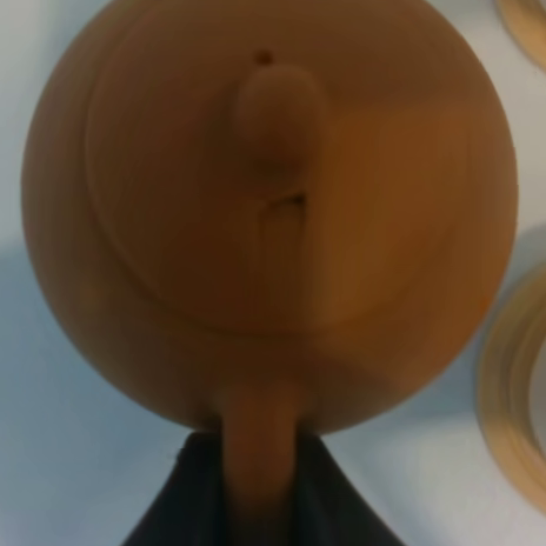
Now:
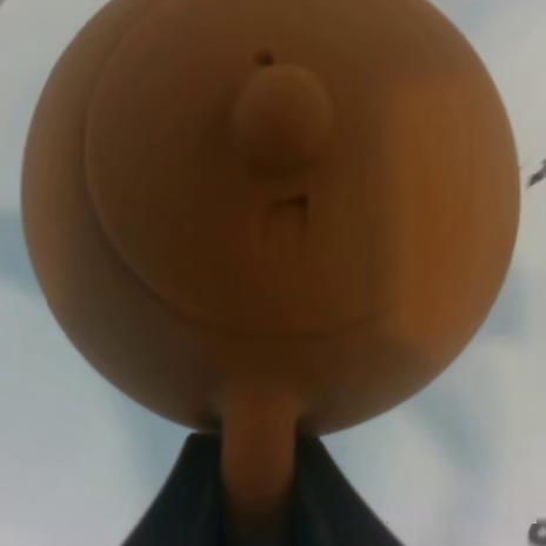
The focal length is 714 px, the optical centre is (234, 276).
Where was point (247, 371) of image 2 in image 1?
moved
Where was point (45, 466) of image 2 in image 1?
out of view
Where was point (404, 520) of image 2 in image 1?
out of view
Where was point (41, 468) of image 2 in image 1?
out of view
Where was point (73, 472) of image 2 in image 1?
out of view
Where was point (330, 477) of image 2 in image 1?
on the gripper
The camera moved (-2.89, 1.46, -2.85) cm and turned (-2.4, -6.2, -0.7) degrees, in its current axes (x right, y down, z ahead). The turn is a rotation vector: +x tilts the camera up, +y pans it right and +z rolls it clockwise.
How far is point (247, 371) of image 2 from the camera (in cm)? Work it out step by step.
In image 1: it moved, so can't triangulate
Estimated depth ≈ 10.1 cm
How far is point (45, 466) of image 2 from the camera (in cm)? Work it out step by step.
In image 1: out of view, so can't triangulate
Estimated depth ≈ 26.5 cm
